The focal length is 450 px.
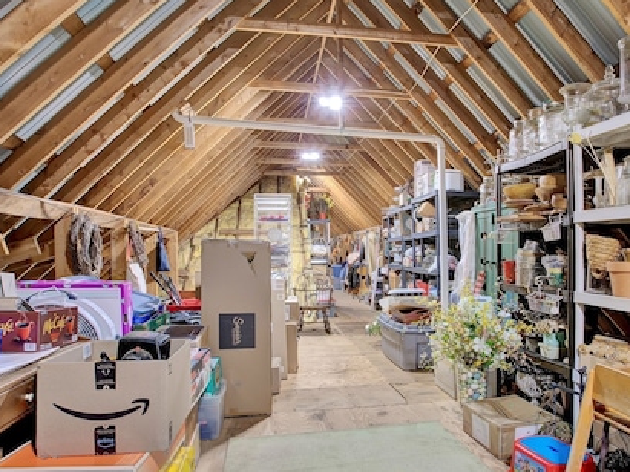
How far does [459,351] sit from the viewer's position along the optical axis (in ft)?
9.64

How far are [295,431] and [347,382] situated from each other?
1.24 m

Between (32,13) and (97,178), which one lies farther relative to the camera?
(97,178)

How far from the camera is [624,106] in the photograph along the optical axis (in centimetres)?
249

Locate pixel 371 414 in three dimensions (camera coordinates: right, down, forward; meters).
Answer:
(0.45, 1.39, 3.42)

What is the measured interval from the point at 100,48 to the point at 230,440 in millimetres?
2659

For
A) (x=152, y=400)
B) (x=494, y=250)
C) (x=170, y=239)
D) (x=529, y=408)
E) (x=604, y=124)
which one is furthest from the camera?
(x=170, y=239)

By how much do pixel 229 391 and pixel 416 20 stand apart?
4068mm

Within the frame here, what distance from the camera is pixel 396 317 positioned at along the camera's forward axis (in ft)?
16.3

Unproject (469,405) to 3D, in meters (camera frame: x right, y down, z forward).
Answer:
(1.06, 1.16, 2.92)

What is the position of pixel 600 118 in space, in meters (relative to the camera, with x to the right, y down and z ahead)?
(1.76, -0.72, 2.59)

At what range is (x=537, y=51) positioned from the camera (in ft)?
12.0

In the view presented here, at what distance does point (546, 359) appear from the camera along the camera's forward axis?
2.79m

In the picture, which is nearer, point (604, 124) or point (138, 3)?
point (604, 124)

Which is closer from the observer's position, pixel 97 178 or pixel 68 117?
pixel 68 117

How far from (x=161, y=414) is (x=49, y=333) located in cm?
81

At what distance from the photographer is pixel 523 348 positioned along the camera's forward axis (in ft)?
10.2

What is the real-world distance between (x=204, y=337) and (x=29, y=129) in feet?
6.42

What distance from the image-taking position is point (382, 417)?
11.0 feet

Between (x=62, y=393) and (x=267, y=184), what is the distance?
10.4m

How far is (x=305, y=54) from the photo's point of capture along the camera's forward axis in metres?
6.61

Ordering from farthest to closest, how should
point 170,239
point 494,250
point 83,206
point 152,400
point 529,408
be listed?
1. point 170,239
2. point 83,206
3. point 494,250
4. point 529,408
5. point 152,400

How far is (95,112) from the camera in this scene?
3.63 m
